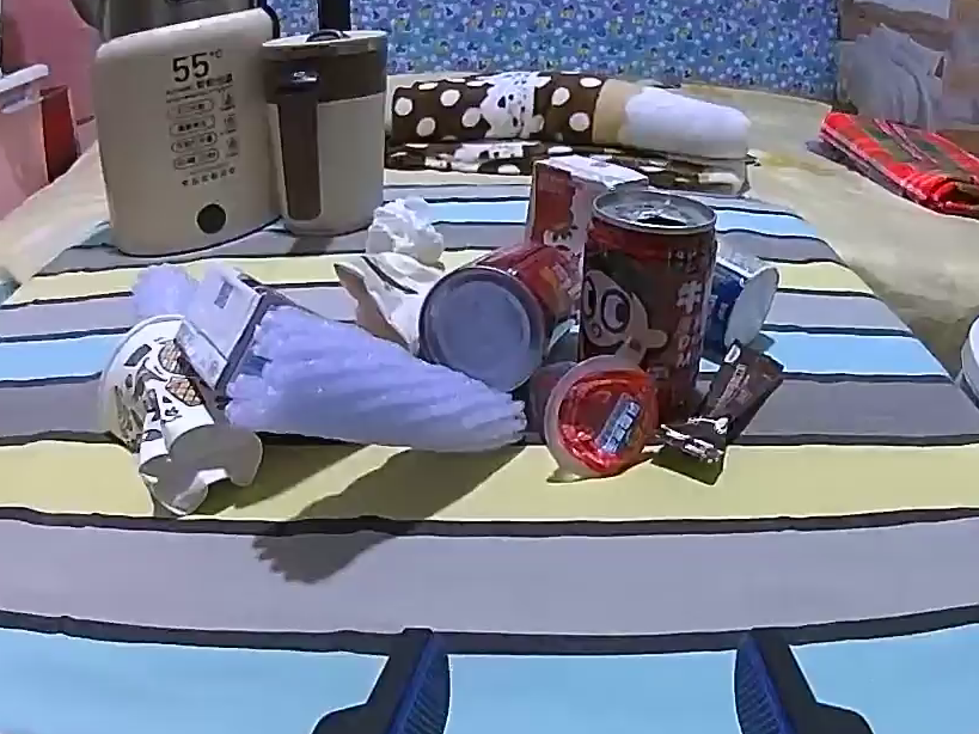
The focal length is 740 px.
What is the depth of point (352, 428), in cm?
21.2
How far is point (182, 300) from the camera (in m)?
0.308
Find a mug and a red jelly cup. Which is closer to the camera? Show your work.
Mug: at (324, 129), depth ~ 40.7 cm
Red jelly cup: at (603, 414), depth ~ 27.0 cm
Depths: 27.0 < 40.7
Closer to the camera: red jelly cup
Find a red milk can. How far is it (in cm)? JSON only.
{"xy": [648, 298], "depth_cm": 26.6}
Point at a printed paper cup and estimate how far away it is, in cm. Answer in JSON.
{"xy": [169, 395], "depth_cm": 23.3}
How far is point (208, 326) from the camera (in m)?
0.231
